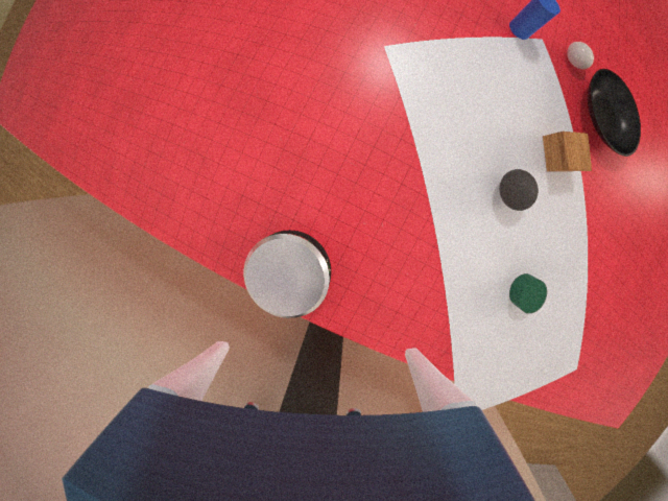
Fingertips to the ball at pixel (519,189), what's the distance in m?
0.230

Left or right of the gripper: the cube?
right

What's the left-right, up-down, front-back correction to get the jaws on the ball at pixel (580,55) in m? Positive means left and up and forward.
(-0.306, +0.276, +0.101)

Figure out whether the cylinder at pixel (528,293) lies left or right of the hand.
right

What lateral offset separates the can at pixel (288,273) from the gripper's fingertips in m? Use signs: + is left.
+0.034

Please say if the cylinder at pixel (533,18) is on the left or right of the tool.
right

With depth held fixed, what translation aligns the gripper with the spot at pixel (98,101) in m? Count left and up as positive.
(+0.332, +0.242)

Gripper-to-spot at pixel (415,23) alignment offset, please. Answer in m. Count left and up as positive.
(-0.098, +0.282)

